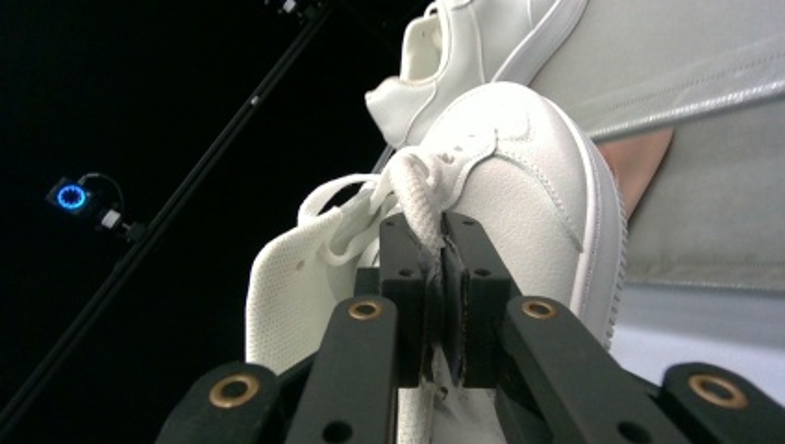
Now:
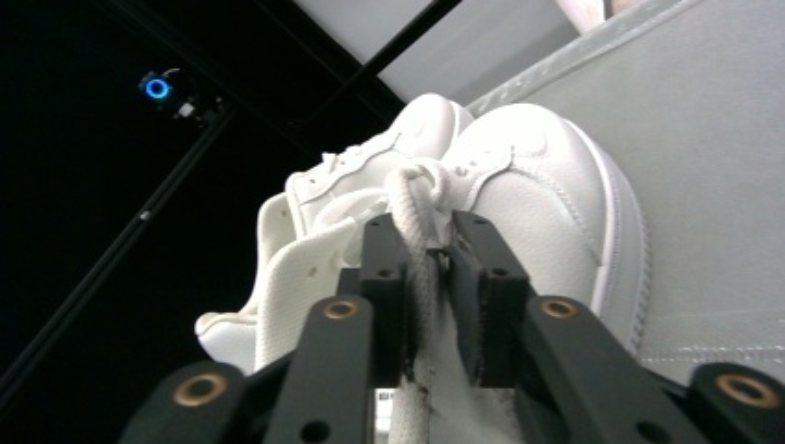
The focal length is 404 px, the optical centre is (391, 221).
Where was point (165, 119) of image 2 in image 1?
[271, 14]
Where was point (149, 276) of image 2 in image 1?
[256, 155]
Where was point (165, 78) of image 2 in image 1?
out of view
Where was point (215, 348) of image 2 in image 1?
[383, 104]
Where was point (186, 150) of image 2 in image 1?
[288, 44]
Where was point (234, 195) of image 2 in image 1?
[328, 90]
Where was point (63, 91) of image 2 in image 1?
out of view
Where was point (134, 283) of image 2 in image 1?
[245, 160]
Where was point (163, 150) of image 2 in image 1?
[270, 43]
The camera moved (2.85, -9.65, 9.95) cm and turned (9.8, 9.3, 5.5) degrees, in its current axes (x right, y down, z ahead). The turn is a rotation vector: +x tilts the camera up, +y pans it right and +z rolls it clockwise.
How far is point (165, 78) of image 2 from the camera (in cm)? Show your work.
Match in image 1: out of view, so can't triangulate
Estimated depth ≈ 122.0 cm
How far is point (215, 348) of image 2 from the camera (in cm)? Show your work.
Match in image 1: (383, 104)
Lens distortion: small
Corrected for the turn = (383, 104) rotated by (-9.8, -9.3, -5.5) degrees = (310, 179)
Shift in y = 179 - 348 = -169 px
Pixels from centre = 179 - 221 = -42 px
Depth = (focal length × move down - pixels from centre × move ahead) / shift = (404 × (-9.65) - (-42) × 9.95) / (-169) = (-3898.6 - (-417.9)) / (-169) = -3480.7 / (-169) = 20.6 cm
